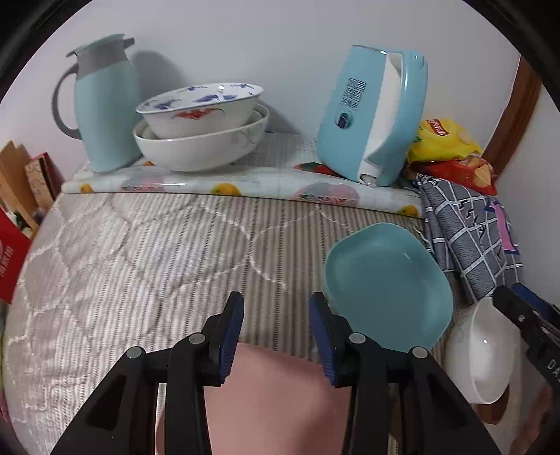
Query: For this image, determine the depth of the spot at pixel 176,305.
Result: 7.2 in
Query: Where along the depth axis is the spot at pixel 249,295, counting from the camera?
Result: 7.7 in
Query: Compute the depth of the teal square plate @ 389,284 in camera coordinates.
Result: 8.1 in
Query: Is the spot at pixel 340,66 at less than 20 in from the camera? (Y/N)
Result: Y
